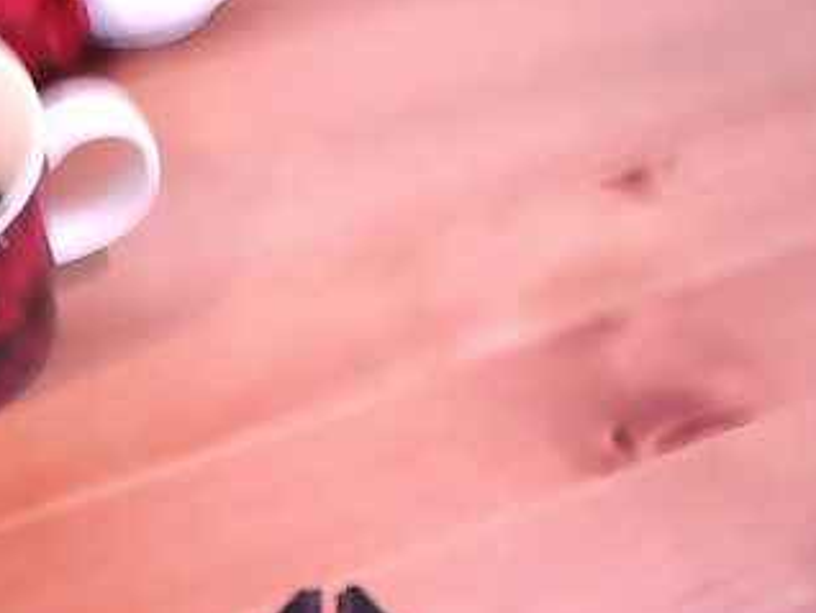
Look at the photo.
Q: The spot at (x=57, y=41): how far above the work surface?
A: Relative to the work surface, the height of the spot at (x=57, y=41) is 2.2 cm.
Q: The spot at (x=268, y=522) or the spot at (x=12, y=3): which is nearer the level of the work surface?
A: Of the spot at (x=268, y=522) and the spot at (x=12, y=3), the spot at (x=268, y=522) is lower.
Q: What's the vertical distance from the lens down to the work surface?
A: The camera is 28.3 cm above the work surface.
